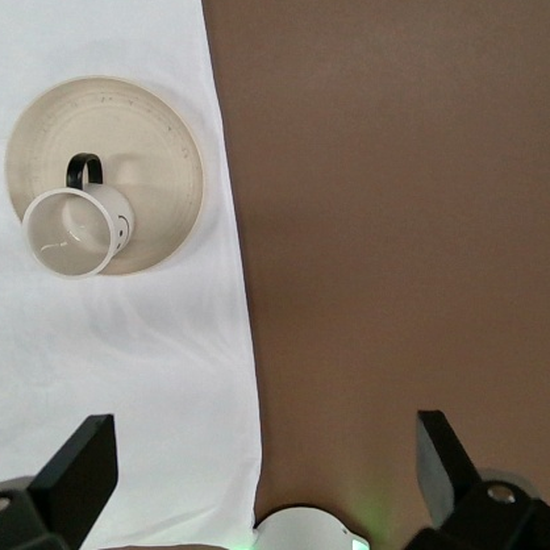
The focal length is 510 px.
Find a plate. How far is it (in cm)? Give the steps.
Pixel: (105, 116)
Endpoints: (23, 114), (194, 225)
Size in pixels = √((194 - 23)² + (225 - 114)²) = 204 px
Physical size ≈ 22.6 cm
Depth = focal length × physical size / size in pixels = 510 × 22.6 / 204 = 56.5 cm
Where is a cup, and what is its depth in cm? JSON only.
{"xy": [79, 224], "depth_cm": 59.7}
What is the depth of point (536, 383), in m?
0.648
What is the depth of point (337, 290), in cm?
62.4
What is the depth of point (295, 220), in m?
0.607
